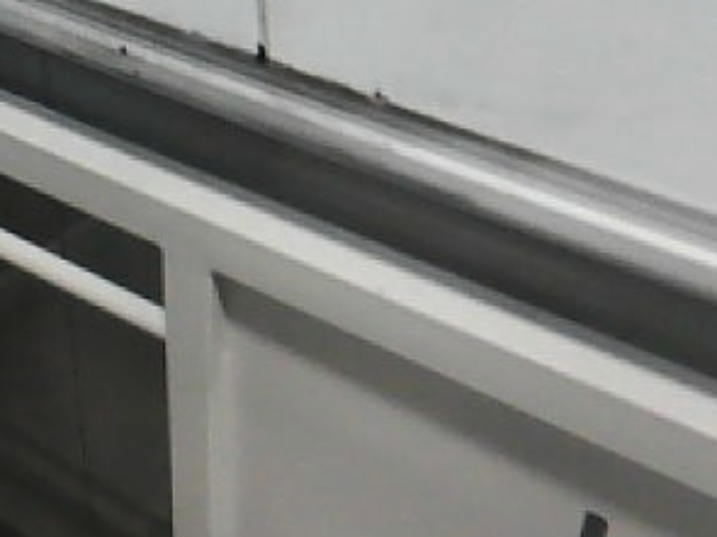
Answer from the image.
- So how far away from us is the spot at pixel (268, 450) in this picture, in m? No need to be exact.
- The spot at pixel (268, 450) lies at roughly 0.40 meters from the camera.
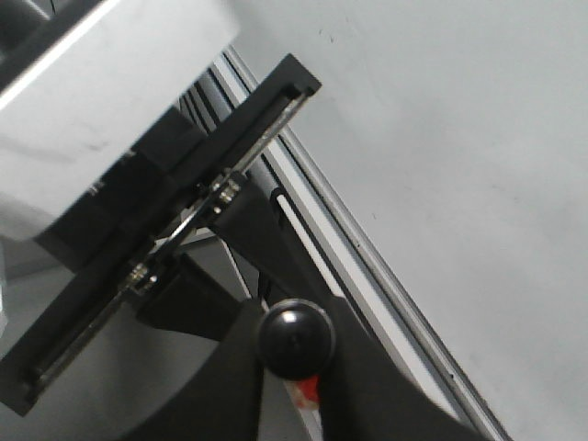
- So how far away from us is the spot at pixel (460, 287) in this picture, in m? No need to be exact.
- The spot at pixel (460, 287) lies at roughly 0.29 meters from the camera.
